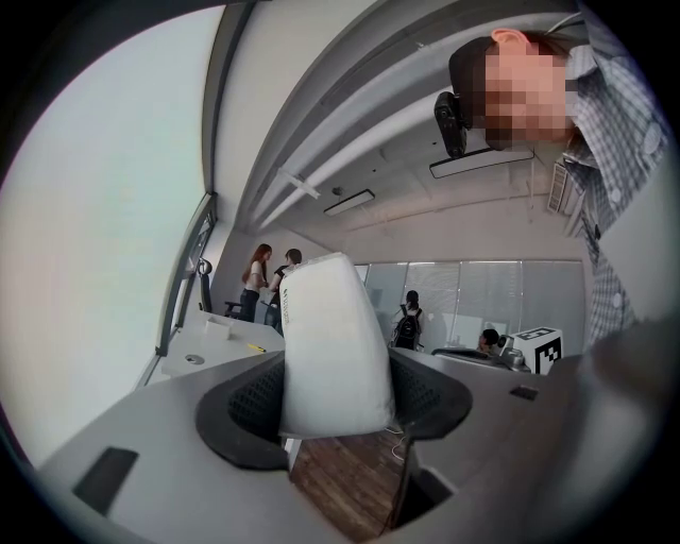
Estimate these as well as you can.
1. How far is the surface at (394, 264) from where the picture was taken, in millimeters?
3669 mm
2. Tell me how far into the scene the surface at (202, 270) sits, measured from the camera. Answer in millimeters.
1334 mm
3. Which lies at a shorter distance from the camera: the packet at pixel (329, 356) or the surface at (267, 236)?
the packet at pixel (329, 356)
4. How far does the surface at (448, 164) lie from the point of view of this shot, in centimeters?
139.6 cm
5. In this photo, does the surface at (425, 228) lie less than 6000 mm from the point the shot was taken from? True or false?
true
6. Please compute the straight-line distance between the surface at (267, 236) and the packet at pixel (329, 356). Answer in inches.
154.7 in
